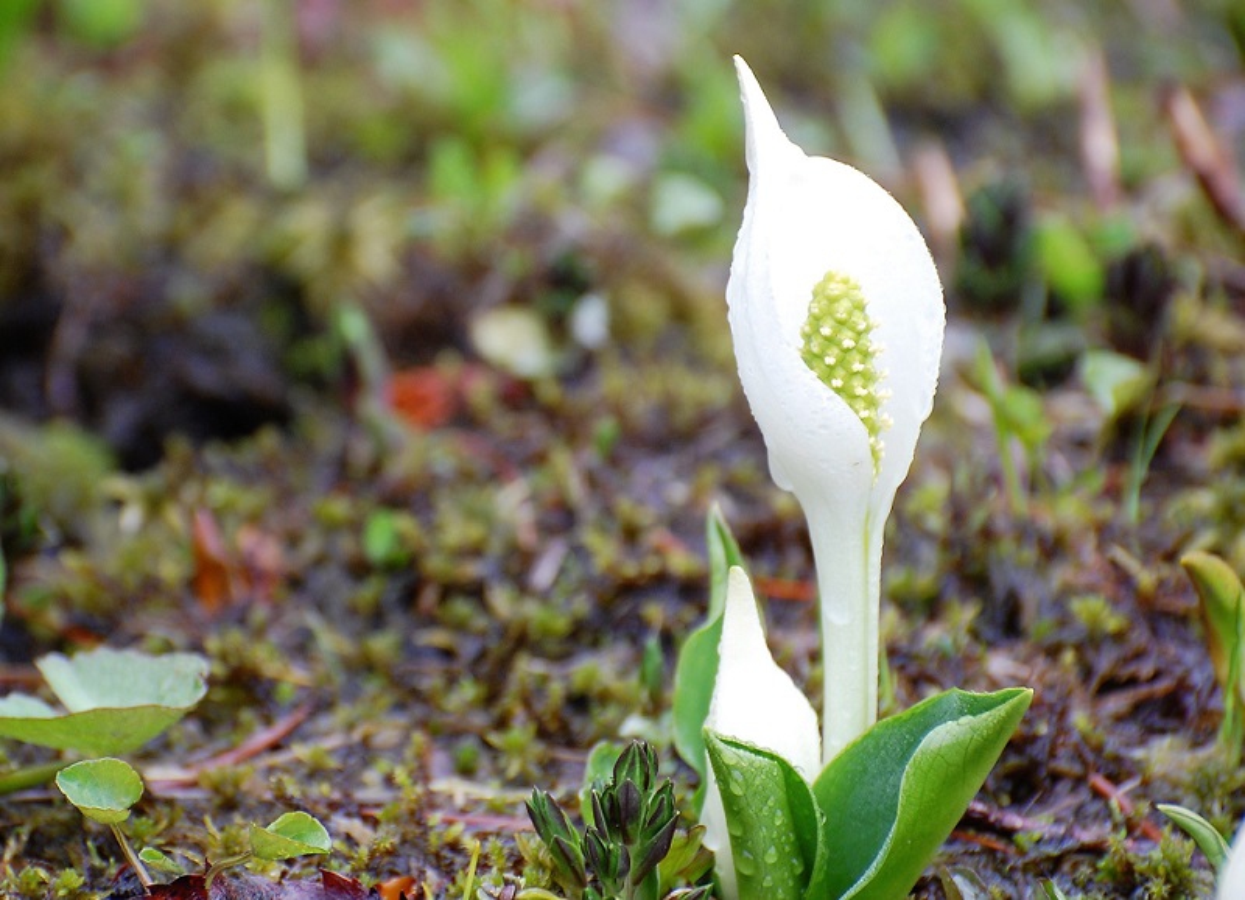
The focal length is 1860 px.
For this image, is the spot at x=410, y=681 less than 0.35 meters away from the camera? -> No.
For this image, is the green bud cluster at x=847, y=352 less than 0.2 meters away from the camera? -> No.
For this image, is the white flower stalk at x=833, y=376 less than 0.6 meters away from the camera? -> Yes.
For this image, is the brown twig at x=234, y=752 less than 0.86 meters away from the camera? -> Yes.
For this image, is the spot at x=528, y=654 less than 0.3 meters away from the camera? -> No.
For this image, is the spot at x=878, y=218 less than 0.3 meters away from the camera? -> No.
